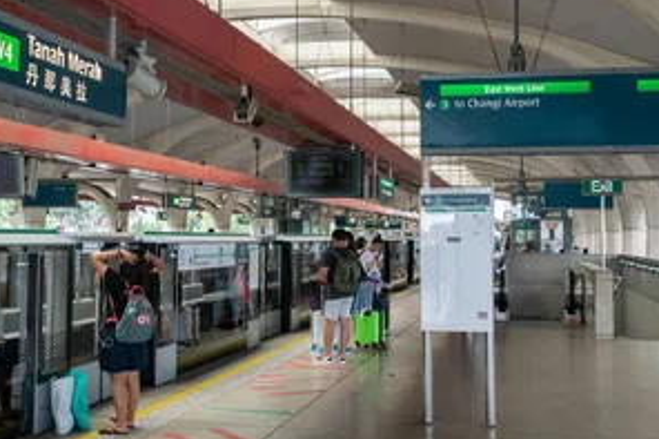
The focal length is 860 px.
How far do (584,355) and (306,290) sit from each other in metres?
7.83

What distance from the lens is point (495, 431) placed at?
23.7 ft

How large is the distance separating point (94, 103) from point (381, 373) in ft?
20.6

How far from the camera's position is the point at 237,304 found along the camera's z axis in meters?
12.8

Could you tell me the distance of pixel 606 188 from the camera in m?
20.5

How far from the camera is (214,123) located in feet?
106

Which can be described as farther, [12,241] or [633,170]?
[633,170]

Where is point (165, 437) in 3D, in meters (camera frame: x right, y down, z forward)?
(-1.31, 1.74, 6.97)

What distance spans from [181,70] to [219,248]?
4677 millimetres

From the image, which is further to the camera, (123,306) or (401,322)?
(401,322)

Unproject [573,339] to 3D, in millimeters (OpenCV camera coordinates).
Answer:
(3801, 1867, 13750)

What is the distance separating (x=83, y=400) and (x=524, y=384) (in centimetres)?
474

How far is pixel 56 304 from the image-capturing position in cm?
754

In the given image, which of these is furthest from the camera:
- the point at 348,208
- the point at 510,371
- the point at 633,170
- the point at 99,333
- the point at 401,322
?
the point at 633,170

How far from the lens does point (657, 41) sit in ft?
53.2

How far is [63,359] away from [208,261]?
3.93 metres

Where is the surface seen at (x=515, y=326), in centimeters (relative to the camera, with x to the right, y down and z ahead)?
(342, 196, 1619)

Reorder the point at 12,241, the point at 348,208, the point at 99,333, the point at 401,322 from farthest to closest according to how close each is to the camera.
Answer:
the point at 348,208 > the point at 401,322 > the point at 99,333 > the point at 12,241

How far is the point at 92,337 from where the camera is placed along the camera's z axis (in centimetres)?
829

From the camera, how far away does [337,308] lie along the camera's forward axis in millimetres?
10888

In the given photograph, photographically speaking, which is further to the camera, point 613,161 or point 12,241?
point 613,161

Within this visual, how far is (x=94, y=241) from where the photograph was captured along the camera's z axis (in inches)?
341

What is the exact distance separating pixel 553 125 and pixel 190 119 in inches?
983
